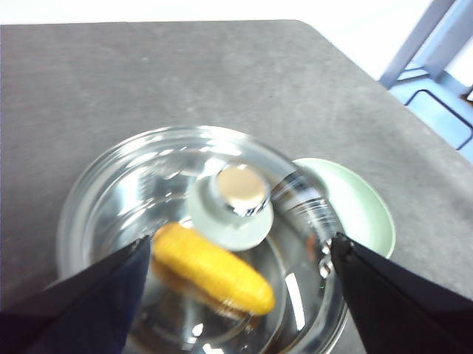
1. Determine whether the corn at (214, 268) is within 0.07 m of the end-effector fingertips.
No.
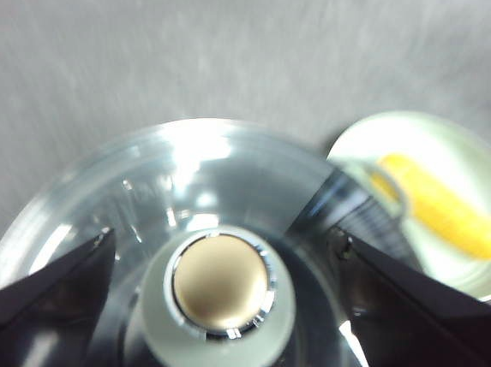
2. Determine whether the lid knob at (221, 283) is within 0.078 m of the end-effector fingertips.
Yes.
